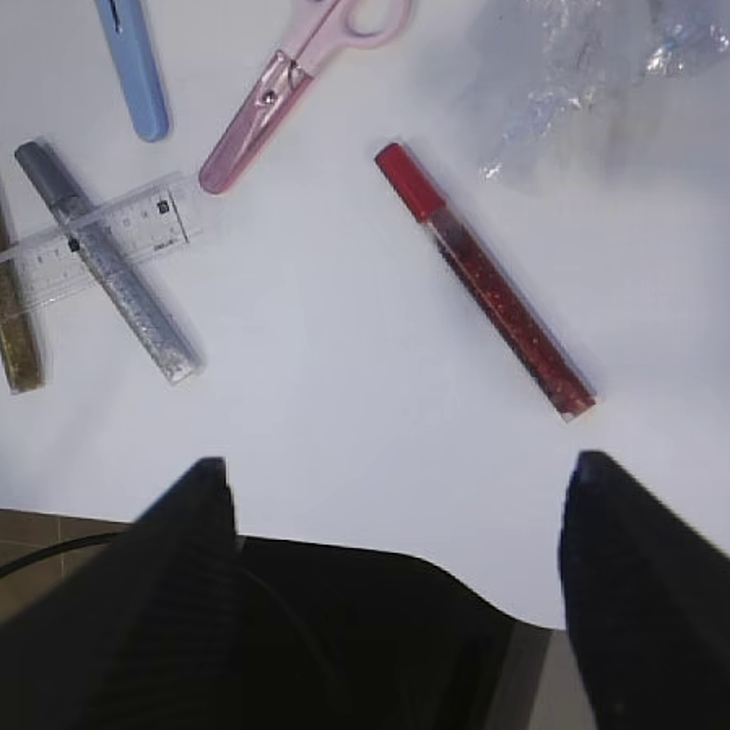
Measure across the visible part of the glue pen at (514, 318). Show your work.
Real span ≈ 13.0 cm
Edges: (387, 147), (584, 412)
Span in the image = √((584 - 387)² + (412 - 147)²) = 330 px
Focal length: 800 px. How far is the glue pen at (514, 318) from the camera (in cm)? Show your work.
Distance = focal length · real span / span in the image = 800 · 13.0 / 330 = 31.5 cm
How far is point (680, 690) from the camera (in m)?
0.077
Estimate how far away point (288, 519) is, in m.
0.365
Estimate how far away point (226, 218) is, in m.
0.355
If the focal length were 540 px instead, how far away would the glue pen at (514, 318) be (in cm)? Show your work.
Distance = focal length · real span / span in the image = 540 · 13.0 / 330 = 21.3 cm
